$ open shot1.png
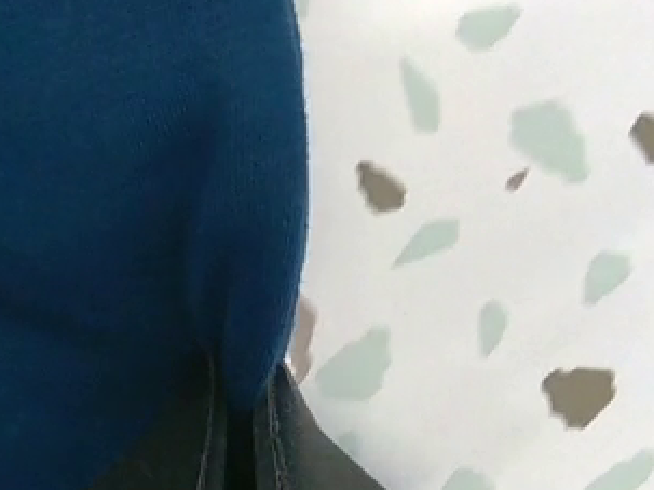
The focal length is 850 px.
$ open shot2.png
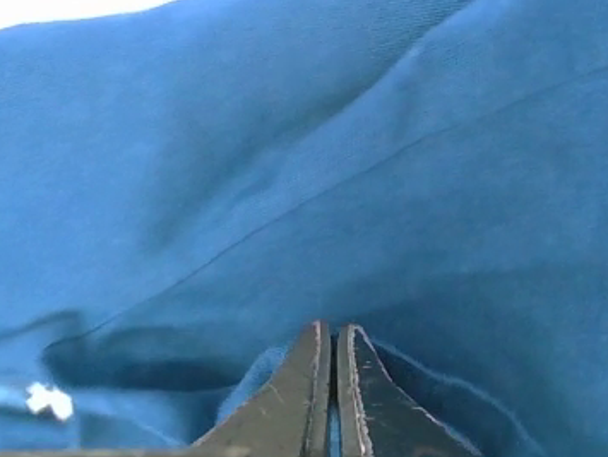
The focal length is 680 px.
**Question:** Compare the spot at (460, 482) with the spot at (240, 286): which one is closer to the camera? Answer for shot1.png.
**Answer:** the spot at (240, 286)

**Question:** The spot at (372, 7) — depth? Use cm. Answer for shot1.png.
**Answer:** I'd estimate 16.5 centimeters.

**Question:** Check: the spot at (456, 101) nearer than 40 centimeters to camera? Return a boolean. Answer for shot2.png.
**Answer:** true

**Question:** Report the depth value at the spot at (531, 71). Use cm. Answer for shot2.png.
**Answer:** Depth: 14.1 centimeters.

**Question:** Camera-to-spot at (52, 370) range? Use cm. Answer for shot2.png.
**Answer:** Around 20.4 centimeters.

